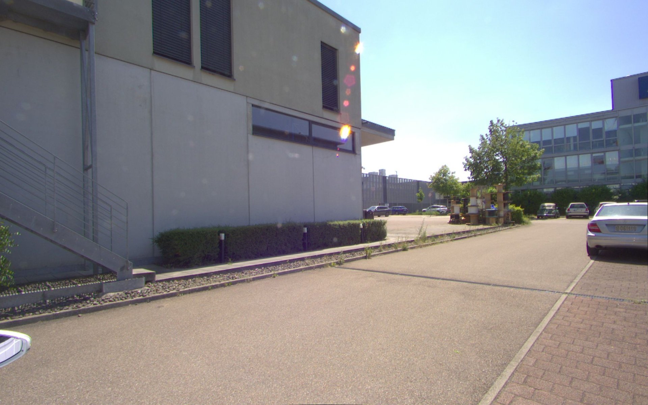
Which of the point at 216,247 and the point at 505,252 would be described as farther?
the point at 505,252

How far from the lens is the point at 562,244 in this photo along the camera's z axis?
40.2 ft

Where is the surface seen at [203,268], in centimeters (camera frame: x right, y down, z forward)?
(-275, 130, 754)

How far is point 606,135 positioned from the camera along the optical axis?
3741cm

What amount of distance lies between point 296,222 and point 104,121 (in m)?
5.56

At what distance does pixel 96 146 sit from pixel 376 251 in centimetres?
812

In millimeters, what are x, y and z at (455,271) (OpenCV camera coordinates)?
(3020, 1396, 7650)

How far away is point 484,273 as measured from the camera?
7.26m

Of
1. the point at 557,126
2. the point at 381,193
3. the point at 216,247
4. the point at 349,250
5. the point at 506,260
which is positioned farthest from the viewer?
the point at 381,193

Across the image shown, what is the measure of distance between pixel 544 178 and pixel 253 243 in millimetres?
43404

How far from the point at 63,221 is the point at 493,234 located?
60.3ft

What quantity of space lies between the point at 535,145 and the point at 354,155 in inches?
1163

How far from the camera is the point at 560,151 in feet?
132

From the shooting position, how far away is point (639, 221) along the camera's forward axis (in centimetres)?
813

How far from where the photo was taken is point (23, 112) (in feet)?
22.0

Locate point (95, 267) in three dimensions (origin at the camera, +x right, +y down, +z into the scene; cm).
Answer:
(-511, 126, 740)

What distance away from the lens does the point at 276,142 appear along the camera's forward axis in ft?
37.3

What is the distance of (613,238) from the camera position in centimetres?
839

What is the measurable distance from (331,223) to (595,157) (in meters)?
42.5

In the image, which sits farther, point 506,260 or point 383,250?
point 383,250

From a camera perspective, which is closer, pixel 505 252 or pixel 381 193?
pixel 505 252

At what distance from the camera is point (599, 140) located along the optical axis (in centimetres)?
3784

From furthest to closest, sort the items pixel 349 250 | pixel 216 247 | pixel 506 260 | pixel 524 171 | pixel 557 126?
pixel 557 126 → pixel 524 171 → pixel 349 250 → pixel 506 260 → pixel 216 247
